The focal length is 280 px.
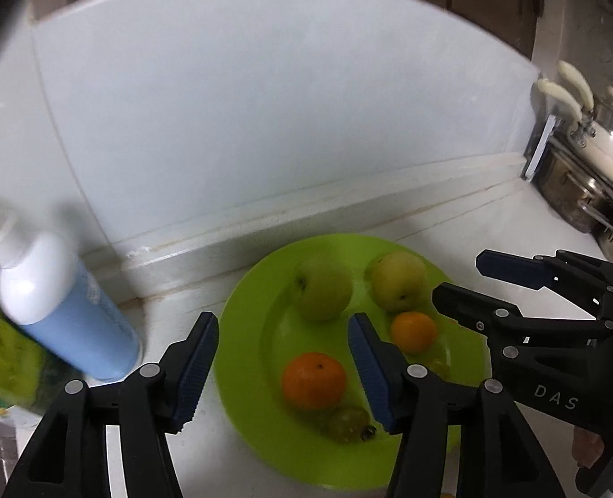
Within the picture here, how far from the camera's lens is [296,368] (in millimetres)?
162

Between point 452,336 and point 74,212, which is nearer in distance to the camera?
point 74,212

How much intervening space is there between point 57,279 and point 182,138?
0.120 metres

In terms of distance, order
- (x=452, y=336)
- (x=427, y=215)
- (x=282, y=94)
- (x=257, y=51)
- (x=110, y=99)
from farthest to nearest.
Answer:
(x=427, y=215) > (x=452, y=336) > (x=282, y=94) > (x=257, y=51) > (x=110, y=99)

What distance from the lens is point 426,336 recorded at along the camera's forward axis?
0.622ft

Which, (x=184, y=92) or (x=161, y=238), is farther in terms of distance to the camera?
(x=161, y=238)

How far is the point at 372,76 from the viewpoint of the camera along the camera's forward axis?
0.629 ft

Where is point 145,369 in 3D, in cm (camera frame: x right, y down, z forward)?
(-5.0, 3.9, 7.1)

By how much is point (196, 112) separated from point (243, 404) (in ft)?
0.644

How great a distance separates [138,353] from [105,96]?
0.186 m

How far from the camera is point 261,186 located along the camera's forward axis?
0.224 m

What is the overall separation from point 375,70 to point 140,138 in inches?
7.40

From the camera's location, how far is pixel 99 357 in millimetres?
134

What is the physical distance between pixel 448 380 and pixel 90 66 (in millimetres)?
328

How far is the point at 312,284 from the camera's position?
0.632ft

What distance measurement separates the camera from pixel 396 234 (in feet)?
1.001

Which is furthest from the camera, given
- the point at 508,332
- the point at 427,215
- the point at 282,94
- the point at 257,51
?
the point at 427,215

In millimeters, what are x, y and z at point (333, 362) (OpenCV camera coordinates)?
(19, 73, 168)

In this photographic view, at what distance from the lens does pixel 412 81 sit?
0.210 meters

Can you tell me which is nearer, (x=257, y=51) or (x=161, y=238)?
(x=257, y=51)

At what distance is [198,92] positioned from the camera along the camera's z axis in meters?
0.145

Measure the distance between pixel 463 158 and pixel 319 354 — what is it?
339mm

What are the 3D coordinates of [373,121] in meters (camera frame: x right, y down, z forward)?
(0.062, -0.115, 0.226)
